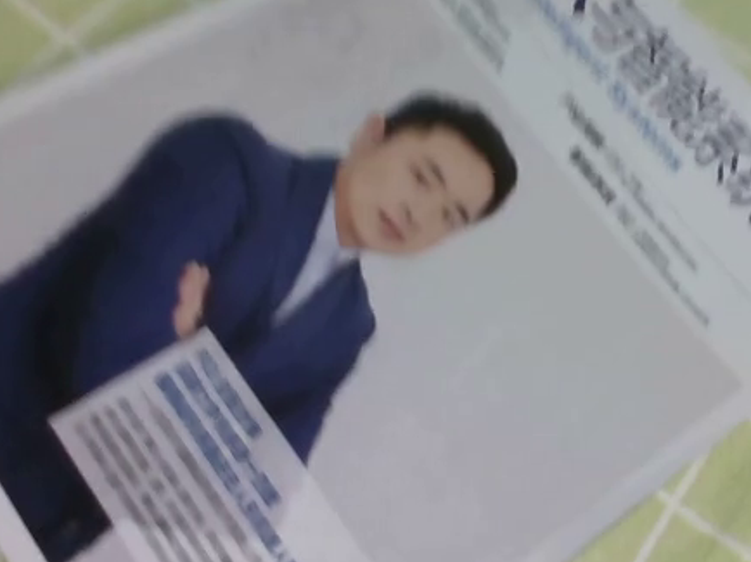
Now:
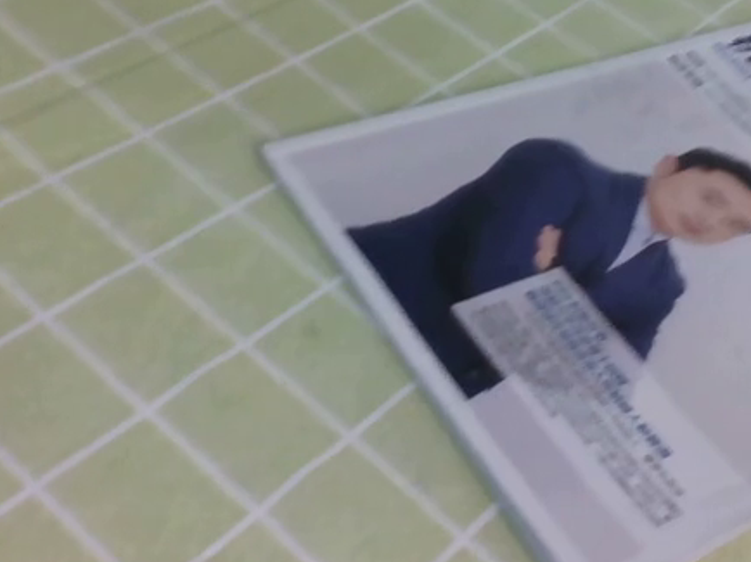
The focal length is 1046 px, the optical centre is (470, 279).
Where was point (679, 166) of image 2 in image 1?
[386, 131]
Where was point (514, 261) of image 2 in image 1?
[142, 330]
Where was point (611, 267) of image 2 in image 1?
[279, 314]
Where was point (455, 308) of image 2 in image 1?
[53, 422]
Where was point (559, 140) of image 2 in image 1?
[226, 112]
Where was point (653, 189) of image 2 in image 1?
[346, 176]
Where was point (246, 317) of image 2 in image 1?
out of view
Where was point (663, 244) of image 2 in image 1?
[352, 265]
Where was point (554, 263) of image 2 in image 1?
[198, 323]
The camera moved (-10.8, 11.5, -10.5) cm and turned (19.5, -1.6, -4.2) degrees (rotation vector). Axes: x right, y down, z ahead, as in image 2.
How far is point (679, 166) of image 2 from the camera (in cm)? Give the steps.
Match in image 1: (386, 131)
Lens distortion: small
With the camera's turn undone = (386, 131) rotated by (-19.5, 1.6, 4.2) degrees = (413, 486)
Disparity in y = 486 - 166 = 320 px
Pixels from centre = 486 - 279 = 207 px
Depth = (focal length · move down - pixels from centre · move ahead) / disparity = (1046 · 11.5 - 207 · (-10.5)) / 320 = (12029 - (-2173.5)) / 320 = 14202.5 / 320 = 44.4 cm
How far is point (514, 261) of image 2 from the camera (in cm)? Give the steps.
Match in image 1: (142, 330)
Lens distortion: small
With the camera's turn undone = (142, 330) rotated by (-19.5, 1.6, 4.2) degrees = (134, 679)
Disparity in y = 679 - 261 = 418 px
Pixels from centre = 679 - 279 = 400 px
Depth = (focal length · move down - pixels from centre · move ahead) / disparity = (1046 · 11.5 - 400 · (-10.5)) / 418 = (12029 - (-4200)) / 418 = 16229 / 418 = 38.8 cm
